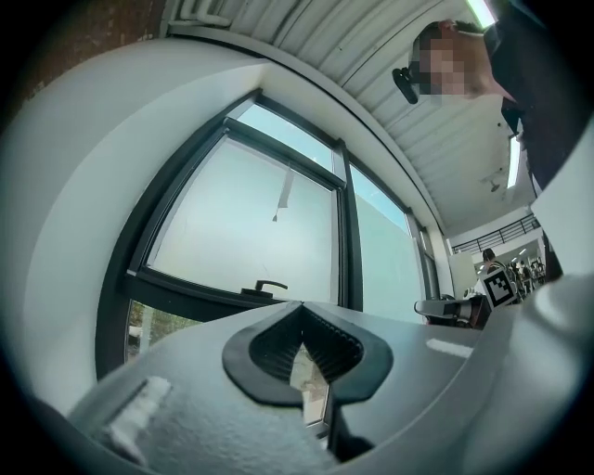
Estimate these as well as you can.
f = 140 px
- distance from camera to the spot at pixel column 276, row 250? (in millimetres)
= 584
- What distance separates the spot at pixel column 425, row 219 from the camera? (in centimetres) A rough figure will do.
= 212
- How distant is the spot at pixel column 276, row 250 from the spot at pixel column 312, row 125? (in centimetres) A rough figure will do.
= 123
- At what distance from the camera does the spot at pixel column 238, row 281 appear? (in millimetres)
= 461
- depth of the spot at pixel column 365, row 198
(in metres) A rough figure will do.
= 1.21
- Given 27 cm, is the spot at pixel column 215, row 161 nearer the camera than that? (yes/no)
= no
